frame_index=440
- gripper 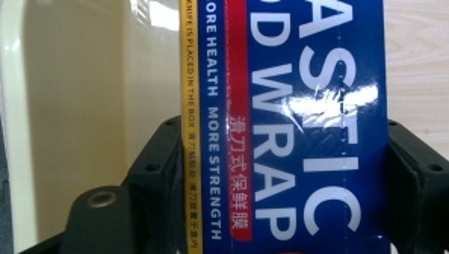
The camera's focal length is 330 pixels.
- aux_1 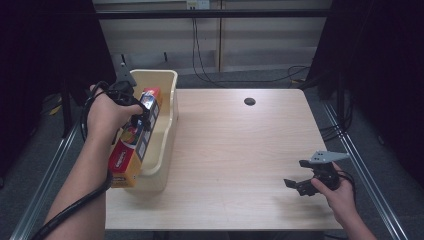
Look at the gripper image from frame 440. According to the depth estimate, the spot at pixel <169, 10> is 28.6 centimetres from the camera.
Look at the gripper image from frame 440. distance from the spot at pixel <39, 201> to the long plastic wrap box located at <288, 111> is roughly 13.0 centimetres
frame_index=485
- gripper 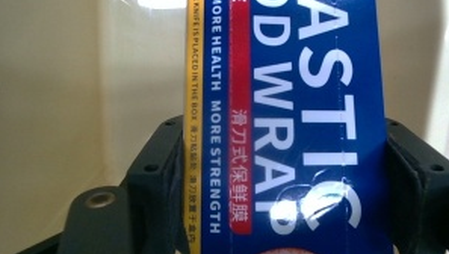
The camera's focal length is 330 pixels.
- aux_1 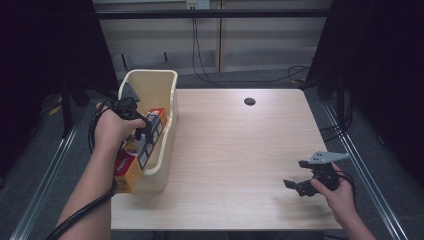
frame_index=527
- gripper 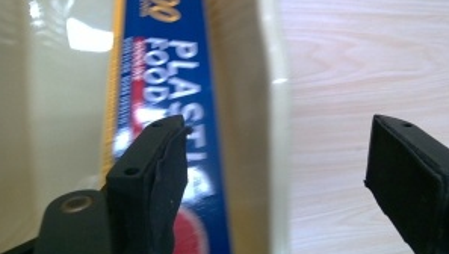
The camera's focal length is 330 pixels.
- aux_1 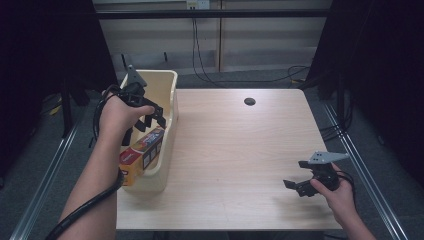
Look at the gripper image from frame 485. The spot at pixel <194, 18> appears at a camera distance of 8.7 centimetres.
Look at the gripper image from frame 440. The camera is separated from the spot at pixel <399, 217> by 7.9 centimetres.
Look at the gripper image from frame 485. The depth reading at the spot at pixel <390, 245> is 8.2 centimetres.
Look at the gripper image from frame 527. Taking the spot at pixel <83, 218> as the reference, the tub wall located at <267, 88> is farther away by 8.3 centimetres.
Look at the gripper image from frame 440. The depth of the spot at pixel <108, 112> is 25.5 centimetres.
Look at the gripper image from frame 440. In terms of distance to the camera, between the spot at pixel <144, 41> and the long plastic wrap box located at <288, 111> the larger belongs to the spot at pixel <144, 41>.
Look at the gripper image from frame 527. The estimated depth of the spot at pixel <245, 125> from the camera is 16.8 centimetres.
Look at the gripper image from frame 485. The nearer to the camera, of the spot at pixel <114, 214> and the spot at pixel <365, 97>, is the spot at pixel <114, 214>.
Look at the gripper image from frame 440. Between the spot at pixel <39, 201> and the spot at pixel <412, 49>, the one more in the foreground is the spot at pixel <39, 201>.
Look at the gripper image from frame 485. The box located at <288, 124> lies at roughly 8.4 centimetres from the camera.
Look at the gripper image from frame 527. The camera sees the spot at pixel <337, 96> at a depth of 32.7 centimetres.
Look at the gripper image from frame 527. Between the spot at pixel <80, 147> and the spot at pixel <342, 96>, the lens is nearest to the spot at pixel <80, 147>.
